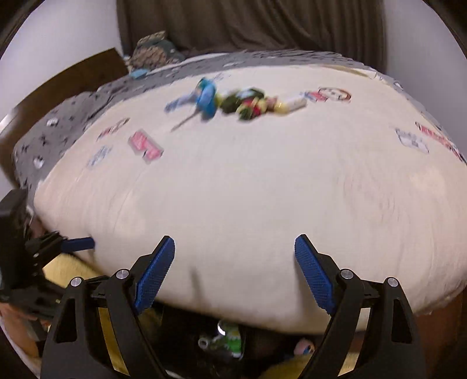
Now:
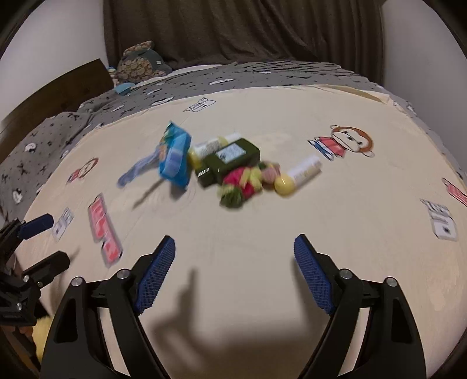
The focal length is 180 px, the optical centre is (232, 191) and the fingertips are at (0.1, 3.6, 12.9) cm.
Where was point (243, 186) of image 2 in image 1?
[253, 106]
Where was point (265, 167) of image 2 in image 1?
[268, 99]
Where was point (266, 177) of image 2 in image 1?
[268, 104]
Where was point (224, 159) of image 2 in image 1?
[240, 97]
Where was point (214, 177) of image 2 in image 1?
[233, 108]
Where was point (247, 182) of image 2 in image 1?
[256, 104]
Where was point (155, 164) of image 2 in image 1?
[192, 100]
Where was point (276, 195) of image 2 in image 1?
[276, 115]
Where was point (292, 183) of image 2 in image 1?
[286, 107]
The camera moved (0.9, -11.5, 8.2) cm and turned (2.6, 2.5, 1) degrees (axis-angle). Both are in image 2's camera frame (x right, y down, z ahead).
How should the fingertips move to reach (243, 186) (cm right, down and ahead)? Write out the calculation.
Match in image 1: (253, 106)
Lens distortion: too large to triangulate
Estimated depth ≈ 18.4 cm
Right of the camera = (x − centre x) × depth ÷ focal length = (243 − 232) × 18.4 ÷ 180 = 1.1 cm
Down from the camera = (y − centre y) × depth ÷ focal length = (186 − 191) × 18.4 ÷ 180 = -0.5 cm
From the fingertips = (right, down, depth) − fingertips = (1.1, -0.5, 18.4) − (0.1, 3.6, 12.9) = (1.0, -4.1, 5.5) cm
Is that point where the fingertips would close? no
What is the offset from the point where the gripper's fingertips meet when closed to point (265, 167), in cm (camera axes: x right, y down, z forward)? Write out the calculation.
Match in image 1: (268, 99)
Lens distortion: too large to triangulate
Estimated depth ≈ 19.5 cm
Right of the camera ≈ 3.7 cm
Down from the camera ≈ -2.7 cm
From the fingertips = (right, down, depth) − fingertips = (3.7, -2.7, 19.5) − (0.1, 3.6, 12.9) = (3.6, -6.3, 6.6) cm
Is that point where the fingertips would close? no
